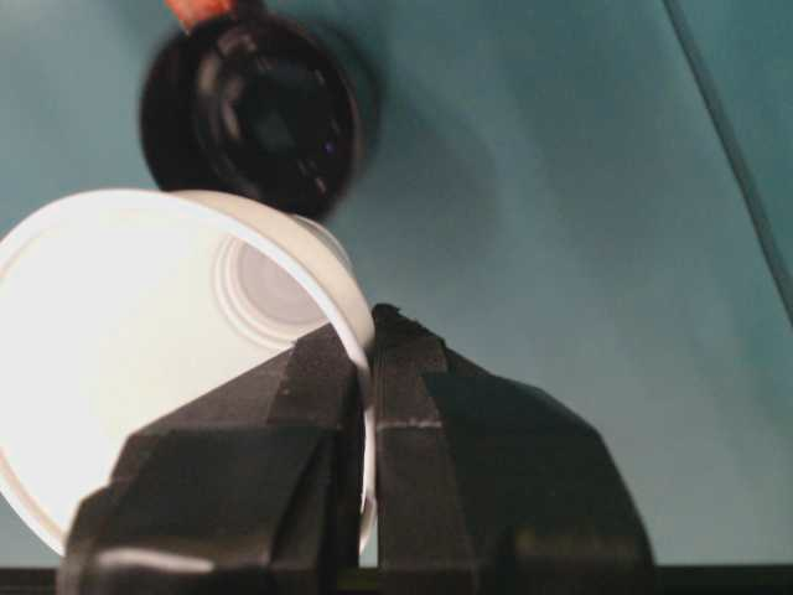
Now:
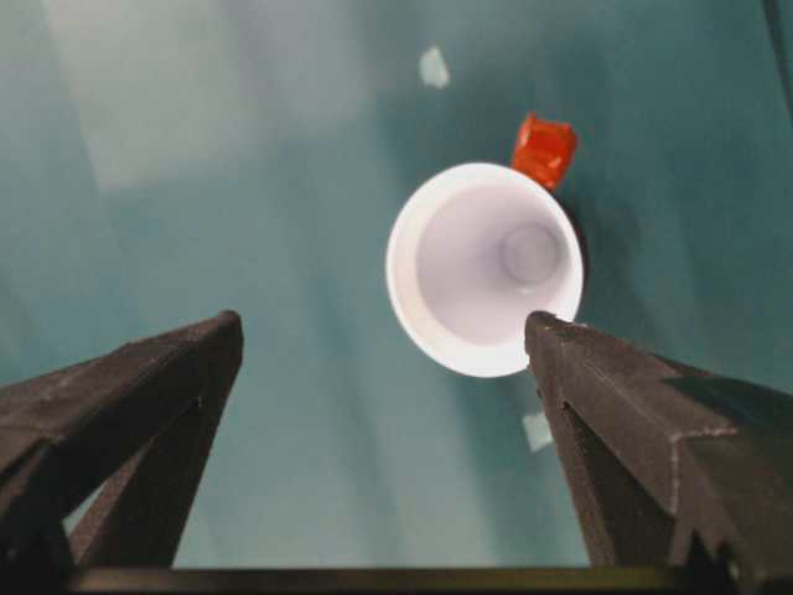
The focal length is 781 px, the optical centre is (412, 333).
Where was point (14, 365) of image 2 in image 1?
out of view
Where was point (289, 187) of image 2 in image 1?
[40, 109]
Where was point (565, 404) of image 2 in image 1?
on the gripper
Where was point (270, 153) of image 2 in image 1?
[4, 70]
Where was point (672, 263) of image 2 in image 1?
[514, 109]
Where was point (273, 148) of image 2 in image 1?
[5, 63]
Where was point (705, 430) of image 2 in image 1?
on the gripper
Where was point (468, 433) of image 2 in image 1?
hidden
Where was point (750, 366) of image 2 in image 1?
[632, 217]
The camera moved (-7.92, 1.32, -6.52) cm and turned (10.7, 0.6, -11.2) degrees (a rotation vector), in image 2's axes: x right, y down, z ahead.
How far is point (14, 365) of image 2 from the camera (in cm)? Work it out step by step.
In image 1: out of view, so can't triangulate
Estimated depth ≈ 43.0 cm
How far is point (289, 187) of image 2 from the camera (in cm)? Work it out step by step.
In image 1: (40, 109)
Lens distortion: small
Corrected for the turn = (40, 109) rotated by (-10.7, -0.6, 11.2) degrees = (81, 194)
Parallax in x = 81 - 289 = -208 px
Pixels from centre = 81 - 412 = -331 px
Depth = (focal length * move right - pixels from centre * move ahead) / parallax = (781 * (-7.92) - (-331) * (-6.52)) / (-208) = (-6185.52 - 2158.12) / (-208) = -8343.64 / (-208) = 40.1 cm
